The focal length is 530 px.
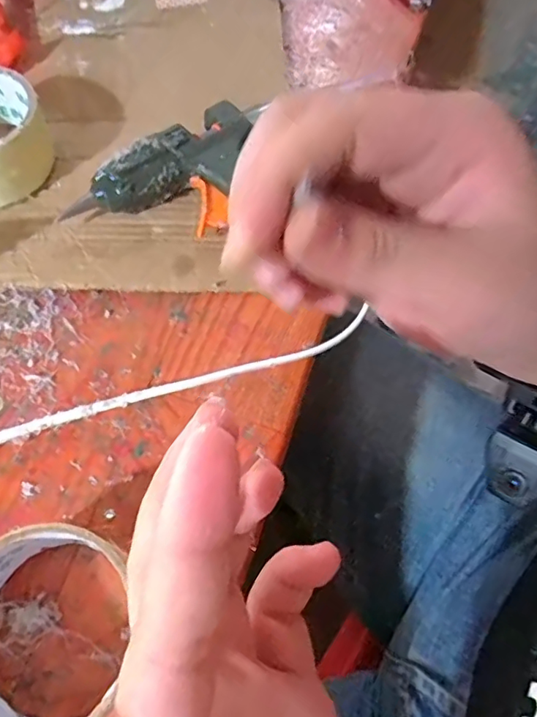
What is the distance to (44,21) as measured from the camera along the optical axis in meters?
0.404

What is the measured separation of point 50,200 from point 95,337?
0.105 m

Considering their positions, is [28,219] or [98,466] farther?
[28,219]

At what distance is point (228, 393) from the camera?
29.3 centimetres

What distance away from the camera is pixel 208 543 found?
0.342 feet

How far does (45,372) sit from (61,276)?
0.060 m

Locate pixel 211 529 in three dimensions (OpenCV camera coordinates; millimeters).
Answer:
(-12, 34, 105)

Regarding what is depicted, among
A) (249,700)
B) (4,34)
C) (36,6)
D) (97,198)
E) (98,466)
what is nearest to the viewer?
(249,700)

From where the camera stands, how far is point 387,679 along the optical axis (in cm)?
38.9

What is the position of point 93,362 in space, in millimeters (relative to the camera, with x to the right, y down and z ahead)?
(-101, 2, 296)

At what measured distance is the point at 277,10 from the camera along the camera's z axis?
42.0 centimetres

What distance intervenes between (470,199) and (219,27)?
0.359 m

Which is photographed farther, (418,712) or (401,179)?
(418,712)

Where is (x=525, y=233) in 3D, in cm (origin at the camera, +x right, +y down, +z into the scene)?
(6.8, -3.3, 14.8)

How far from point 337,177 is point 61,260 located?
234mm

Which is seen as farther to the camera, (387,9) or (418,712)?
(387,9)

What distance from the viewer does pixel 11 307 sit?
1.003ft

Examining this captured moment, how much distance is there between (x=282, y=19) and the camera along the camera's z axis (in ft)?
1.379

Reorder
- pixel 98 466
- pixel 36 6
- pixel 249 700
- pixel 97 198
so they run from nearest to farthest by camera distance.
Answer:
pixel 249 700
pixel 98 466
pixel 97 198
pixel 36 6

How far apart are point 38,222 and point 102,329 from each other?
87mm

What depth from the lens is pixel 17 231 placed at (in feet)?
1.050

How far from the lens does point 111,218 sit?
1.079ft

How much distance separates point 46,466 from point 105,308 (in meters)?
0.097
